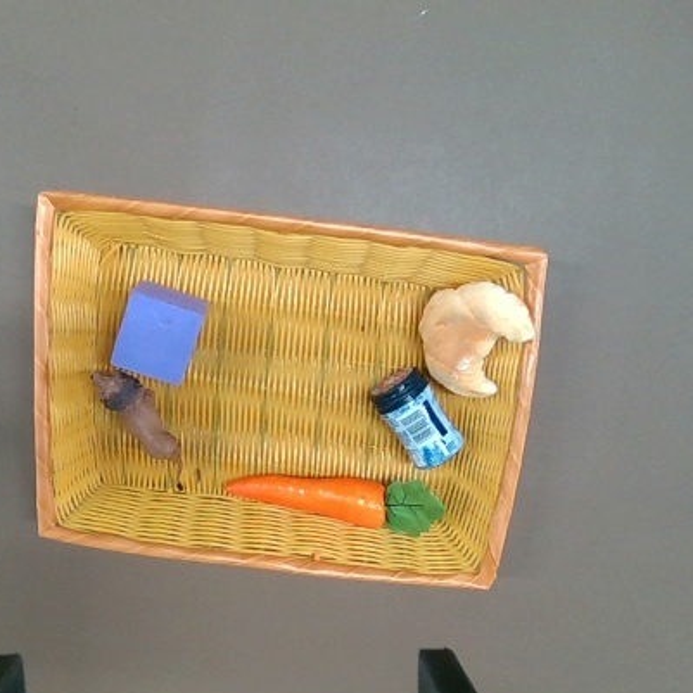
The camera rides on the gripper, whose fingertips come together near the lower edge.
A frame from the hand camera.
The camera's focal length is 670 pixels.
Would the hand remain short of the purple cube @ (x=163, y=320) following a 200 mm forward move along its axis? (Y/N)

Y

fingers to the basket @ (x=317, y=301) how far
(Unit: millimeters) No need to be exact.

The straight-line distance between the gripper tips and the basket @ (x=317, y=301) is 446 mm.

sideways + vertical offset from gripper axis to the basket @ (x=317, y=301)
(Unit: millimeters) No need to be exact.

The alignment correction needed for the basket @ (x=317, y=301) in the gripper's frame is 57 mm right and 111 mm up.

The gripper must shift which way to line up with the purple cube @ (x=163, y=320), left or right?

For alignment with the purple cube @ (x=163, y=320), the direction of travel is left.

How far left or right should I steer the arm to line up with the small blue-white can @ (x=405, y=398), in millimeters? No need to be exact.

The sideways correction needed to align the end effector with the small blue-white can @ (x=405, y=398) is 127 mm right.

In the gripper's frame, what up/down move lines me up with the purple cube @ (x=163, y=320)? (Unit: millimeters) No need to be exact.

The up/down offset of the purple cube @ (x=163, y=320) from the tool axis, in the gripper's own frame, is 93 mm up.

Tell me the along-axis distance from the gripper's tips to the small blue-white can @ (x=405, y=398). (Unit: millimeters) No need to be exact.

Looking down the gripper's axis, the fingertips are behind the small blue-white can @ (x=405, y=398) by 393 mm.

